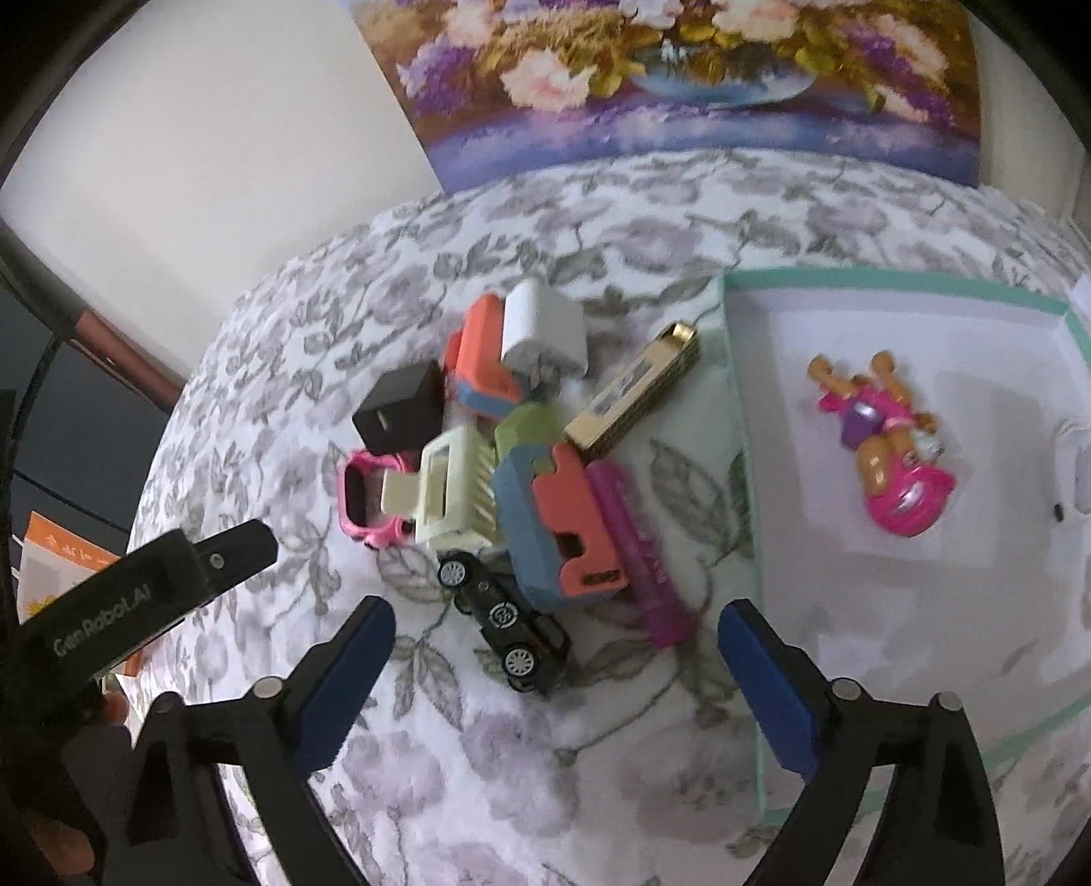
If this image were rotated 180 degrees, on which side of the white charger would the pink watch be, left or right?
Right

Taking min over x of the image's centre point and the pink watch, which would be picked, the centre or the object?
The object

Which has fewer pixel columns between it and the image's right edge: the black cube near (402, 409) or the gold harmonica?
The gold harmonica

